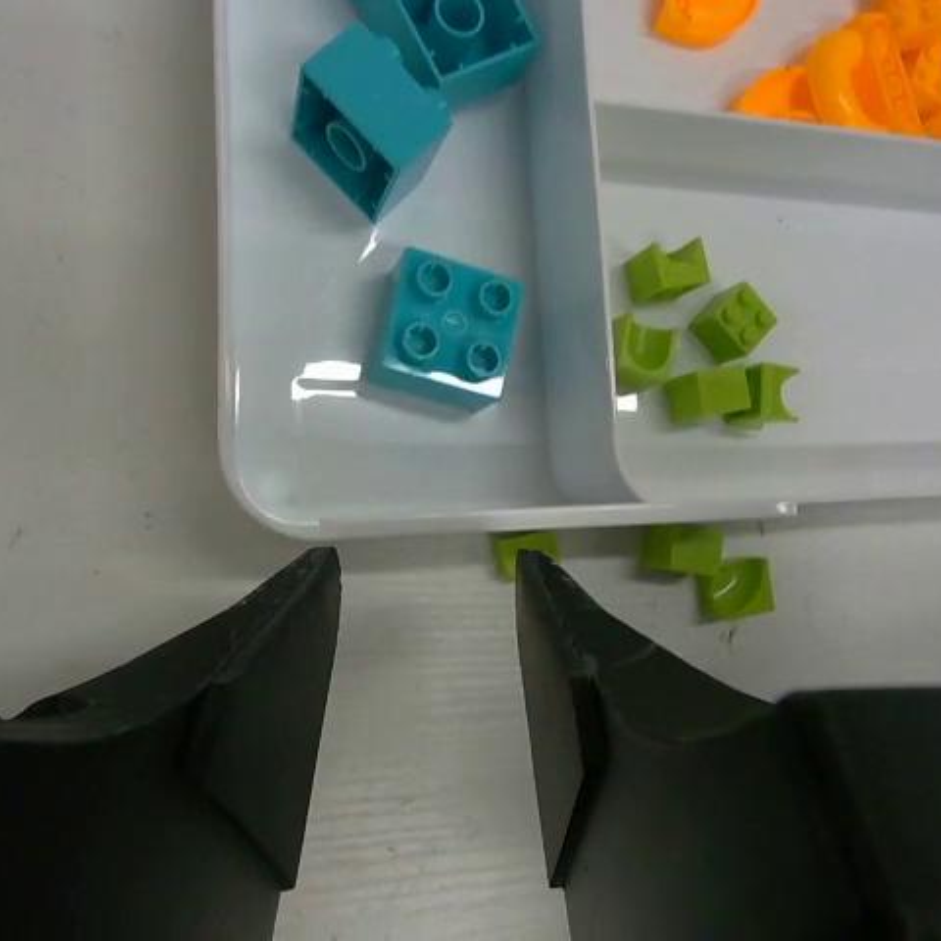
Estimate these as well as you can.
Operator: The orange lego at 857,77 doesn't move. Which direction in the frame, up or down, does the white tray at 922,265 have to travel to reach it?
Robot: up
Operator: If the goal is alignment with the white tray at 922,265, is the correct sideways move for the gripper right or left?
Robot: right
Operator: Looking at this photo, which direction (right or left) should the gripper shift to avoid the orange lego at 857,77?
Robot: left
